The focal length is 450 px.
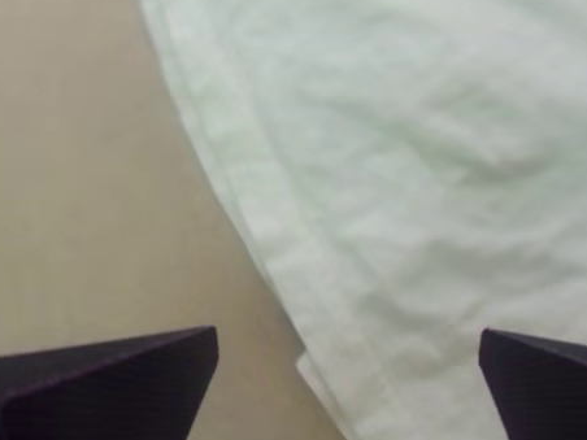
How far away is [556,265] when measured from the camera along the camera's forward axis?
0.154 meters

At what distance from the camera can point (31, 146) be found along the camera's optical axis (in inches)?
8.26

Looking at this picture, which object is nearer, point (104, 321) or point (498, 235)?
point (498, 235)

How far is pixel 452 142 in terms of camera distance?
6.67 inches

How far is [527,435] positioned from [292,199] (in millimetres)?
124

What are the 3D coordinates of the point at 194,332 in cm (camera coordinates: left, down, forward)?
(2.3, 2.6, 10.0)

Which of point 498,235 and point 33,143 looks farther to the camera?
point 33,143

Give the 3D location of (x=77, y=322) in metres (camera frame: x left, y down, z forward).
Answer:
(0.102, 0.047, 0.189)

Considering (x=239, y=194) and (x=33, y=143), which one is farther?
(x=33, y=143)

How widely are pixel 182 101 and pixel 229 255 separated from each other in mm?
74

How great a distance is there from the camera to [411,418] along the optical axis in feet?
0.517

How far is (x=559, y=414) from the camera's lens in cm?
6.6

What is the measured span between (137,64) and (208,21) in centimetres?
4.1

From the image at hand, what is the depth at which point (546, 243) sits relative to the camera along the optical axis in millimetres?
157

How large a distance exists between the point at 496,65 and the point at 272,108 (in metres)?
0.099

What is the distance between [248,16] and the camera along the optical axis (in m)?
0.197

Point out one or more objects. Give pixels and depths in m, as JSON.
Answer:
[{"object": "t-shirt", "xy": [482, 155], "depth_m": 0.166}]

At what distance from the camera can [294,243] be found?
17.3 cm
